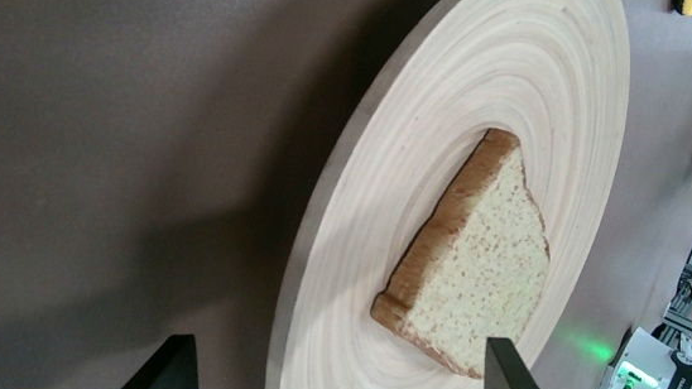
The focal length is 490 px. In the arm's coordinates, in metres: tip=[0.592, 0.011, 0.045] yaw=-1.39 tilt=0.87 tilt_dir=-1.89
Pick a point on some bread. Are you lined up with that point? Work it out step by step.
Bread: at (466, 283)
Going straight down, the gripper lands at: (304, 338)
Offset right in the picture ≈ 0.109 m
Offset up in the picture ≈ -0.039 m (measured in the arm's xy plane; from this camera angle, the point appears above the landing spot)
Picture right, in the arm's axes = (cos(yaw), sin(yaw)) = (cos(-1.39), sin(-1.39)) = (0.180, -0.984)
Picture up, in the arm's axes = (-sin(yaw), cos(yaw)) = (0.984, 0.180)
Move = offset right · picture right + offset up · picture up = 0.109 · (0.180, -0.984) + (-0.039) · (0.984, 0.180) = (-0.019, -0.114) m
New position = tip + move = (0.592, 0.011) + (-0.019, -0.114) = (0.573, -0.103) m
Length of the move = √((-0.019)² + (-0.114)²) = 0.116 m
Lined up (within 0.02 m)? 0.116 ≥ 0.02, so no
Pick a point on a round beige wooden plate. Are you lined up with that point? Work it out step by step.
Round beige wooden plate: at (520, 52)
Going straight down, the gripper lands at: (304, 338)
Offset right in the picture ≈ 0.150 m
Offset up in the picture ≈ 0.076 m
Picture right, in the arm's axes = (cos(yaw), sin(yaw)) = (cos(-1.39), sin(-1.39)) = (0.180, -0.984)
Picture up, in the arm's axes = (-sin(yaw), cos(yaw)) = (0.984, 0.180)
Move = offset right · picture right + offset up · picture up = 0.150 · (0.180, -0.984) + 0.076 · (0.984, 0.180) = (0.102, -0.134) m
New position = tip + move = (0.592, 0.011) + (0.102, -0.134) = (0.694, -0.123) m
Length of the move = √(0.102² + (-0.134)²) = 0.168 m
Lined up (within 0.02 m)? 0.168 ≥ 0.02, so no
